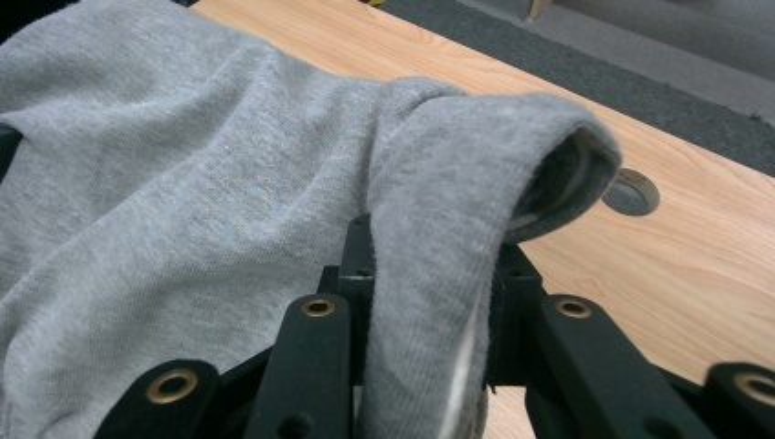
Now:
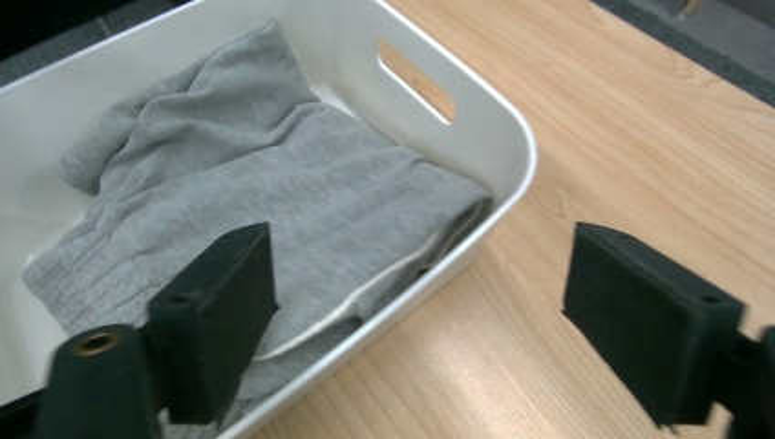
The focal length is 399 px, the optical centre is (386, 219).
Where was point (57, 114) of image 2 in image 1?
out of view
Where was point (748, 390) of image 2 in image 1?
on the gripper
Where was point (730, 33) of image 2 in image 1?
[569, 29]
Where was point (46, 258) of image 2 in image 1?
out of view
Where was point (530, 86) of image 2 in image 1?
[322, 65]
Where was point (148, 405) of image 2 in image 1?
on the gripper
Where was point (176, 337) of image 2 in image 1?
on the gripper
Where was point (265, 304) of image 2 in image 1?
on the gripper
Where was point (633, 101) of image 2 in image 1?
[392, 63]
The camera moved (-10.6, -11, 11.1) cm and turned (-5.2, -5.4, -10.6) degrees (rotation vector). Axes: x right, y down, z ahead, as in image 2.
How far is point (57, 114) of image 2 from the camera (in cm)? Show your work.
In image 1: out of view, so can't triangulate
Depth by eye ≈ 21.3 cm
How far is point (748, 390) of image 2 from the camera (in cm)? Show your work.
In image 1: it moves with the camera, so can't triangulate
Depth by eye ≈ 5.8 cm
